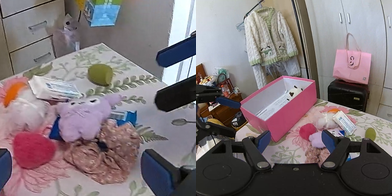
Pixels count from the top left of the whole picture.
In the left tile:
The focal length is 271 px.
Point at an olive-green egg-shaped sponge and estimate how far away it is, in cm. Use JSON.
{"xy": [100, 74], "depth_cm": 51.4}
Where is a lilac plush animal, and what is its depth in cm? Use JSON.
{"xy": [84, 117], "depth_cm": 36.6}
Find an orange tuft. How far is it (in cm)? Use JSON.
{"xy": [13, 93], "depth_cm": 46.8}
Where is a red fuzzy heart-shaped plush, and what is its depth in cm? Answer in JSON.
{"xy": [34, 150], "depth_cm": 37.0}
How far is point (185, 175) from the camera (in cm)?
9.7
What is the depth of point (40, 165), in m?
0.387
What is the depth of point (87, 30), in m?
1.260
